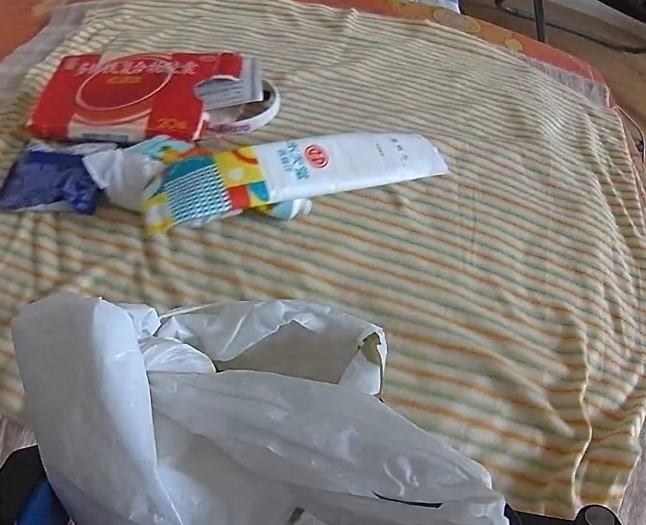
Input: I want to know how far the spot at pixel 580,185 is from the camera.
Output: Close to 32.5 cm.
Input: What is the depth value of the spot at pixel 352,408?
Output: It's 8.5 cm away.
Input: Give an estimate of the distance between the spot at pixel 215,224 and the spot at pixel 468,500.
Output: Straight line: 22.6 cm.
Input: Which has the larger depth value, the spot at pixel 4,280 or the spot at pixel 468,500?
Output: The spot at pixel 4,280 is deeper.
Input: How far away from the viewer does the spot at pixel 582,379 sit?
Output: 22.9 cm, roughly.
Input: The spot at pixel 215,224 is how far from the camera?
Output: Maybe 26.9 cm.
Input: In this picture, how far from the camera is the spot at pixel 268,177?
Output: It's 24.8 cm away.
